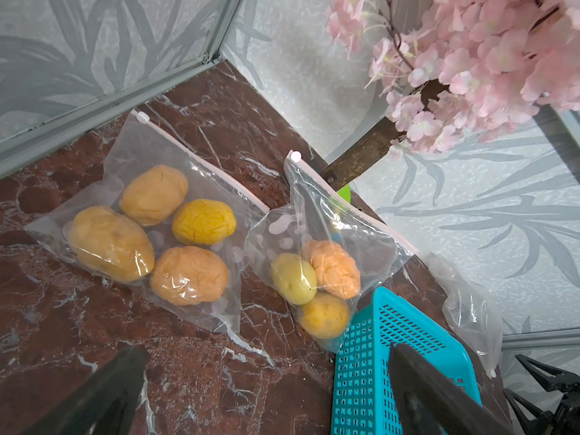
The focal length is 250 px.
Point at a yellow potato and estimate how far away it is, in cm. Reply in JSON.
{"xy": [293, 273], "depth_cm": 34.1}
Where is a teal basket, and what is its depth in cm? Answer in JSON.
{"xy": [364, 413], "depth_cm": 30.6}
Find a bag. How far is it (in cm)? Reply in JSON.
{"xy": [167, 216], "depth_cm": 30.7}
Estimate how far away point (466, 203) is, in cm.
62.0
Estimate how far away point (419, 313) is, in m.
0.415
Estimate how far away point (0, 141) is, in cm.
31.9
